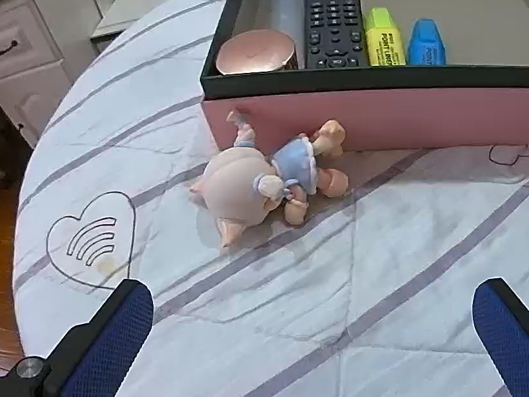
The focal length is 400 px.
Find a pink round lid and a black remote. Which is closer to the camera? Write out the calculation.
Pink round lid: pixel (255, 53), depth ≈ 20.7 cm
Black remote: pixel (333, 29), depth ≈ 27.1 cm
Comparison: 20.7 < 27.1
Answer: pink round lid
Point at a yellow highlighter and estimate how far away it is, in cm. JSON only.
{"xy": [385, 39], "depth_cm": 26.4}
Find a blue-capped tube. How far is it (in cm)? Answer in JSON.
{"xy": [288, 10], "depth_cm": 28.5}
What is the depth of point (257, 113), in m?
0.21
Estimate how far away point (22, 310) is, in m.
0.18
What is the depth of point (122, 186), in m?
0.22
